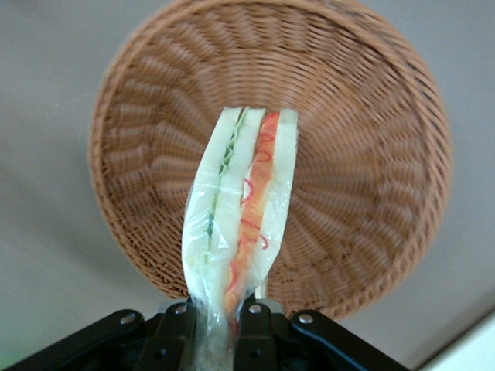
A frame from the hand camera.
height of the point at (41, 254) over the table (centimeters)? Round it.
about 0cm
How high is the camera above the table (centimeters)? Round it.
about 28cm
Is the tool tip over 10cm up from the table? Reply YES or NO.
YES
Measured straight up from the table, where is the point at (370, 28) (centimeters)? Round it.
about 6cm
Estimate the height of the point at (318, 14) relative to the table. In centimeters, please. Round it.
about 5cm
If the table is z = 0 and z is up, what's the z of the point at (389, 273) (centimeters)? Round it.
about 6cm
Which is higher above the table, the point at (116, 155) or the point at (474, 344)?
the point at (116, 155)
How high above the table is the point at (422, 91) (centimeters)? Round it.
about 6cm
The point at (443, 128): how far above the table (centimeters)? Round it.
about 6cm
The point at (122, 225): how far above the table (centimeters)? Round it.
about 5cm
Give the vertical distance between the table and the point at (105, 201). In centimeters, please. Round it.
about 5cm
